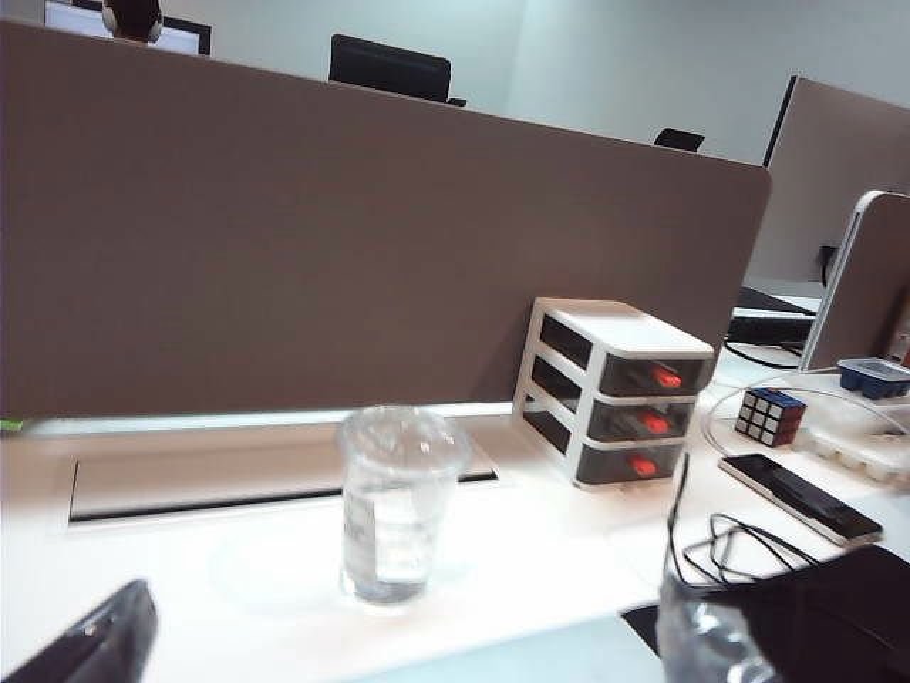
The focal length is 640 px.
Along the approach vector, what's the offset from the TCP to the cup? 25.2 centimetres
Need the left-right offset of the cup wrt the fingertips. Left 3.7 centimetres
